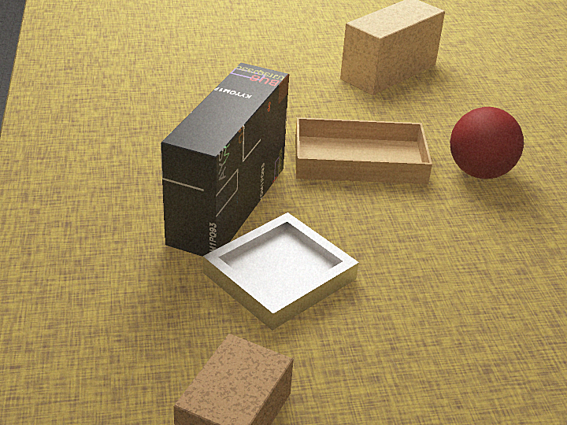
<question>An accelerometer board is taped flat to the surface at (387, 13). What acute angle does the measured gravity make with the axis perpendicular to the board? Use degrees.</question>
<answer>0</answer>
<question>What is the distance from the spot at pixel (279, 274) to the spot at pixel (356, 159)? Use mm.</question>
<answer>192</answer>
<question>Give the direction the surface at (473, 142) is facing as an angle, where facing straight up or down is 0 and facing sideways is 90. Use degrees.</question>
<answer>64</answer>
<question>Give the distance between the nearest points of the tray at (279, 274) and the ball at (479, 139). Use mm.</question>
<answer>169</answer>
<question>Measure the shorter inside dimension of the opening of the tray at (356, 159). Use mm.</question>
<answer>68</answer>
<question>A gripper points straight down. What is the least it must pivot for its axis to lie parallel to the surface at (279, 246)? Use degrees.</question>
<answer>90</answer>
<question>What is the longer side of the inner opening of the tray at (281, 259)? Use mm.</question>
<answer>73</answer>
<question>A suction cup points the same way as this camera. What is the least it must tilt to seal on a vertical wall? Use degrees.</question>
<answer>37</answer>
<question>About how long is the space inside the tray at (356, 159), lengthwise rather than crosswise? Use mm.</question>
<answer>119</answer>
